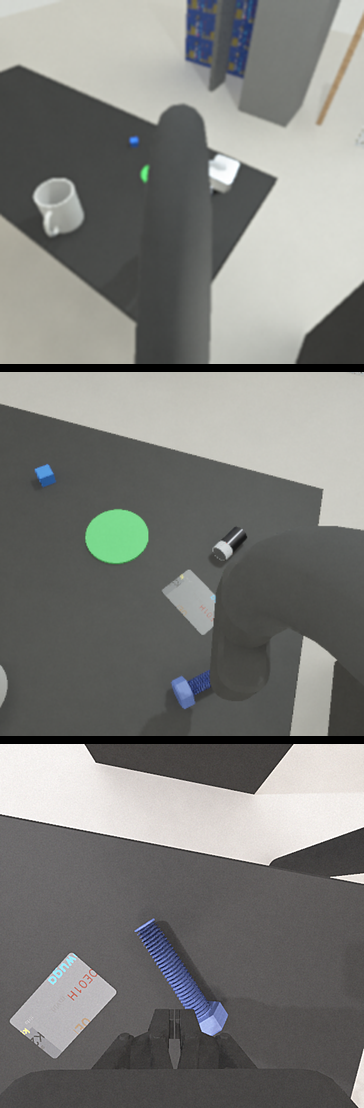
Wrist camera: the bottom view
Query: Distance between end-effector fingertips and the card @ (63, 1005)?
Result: Estimated at 13.4 cm.
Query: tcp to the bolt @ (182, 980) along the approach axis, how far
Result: Close to 6.3 cm.
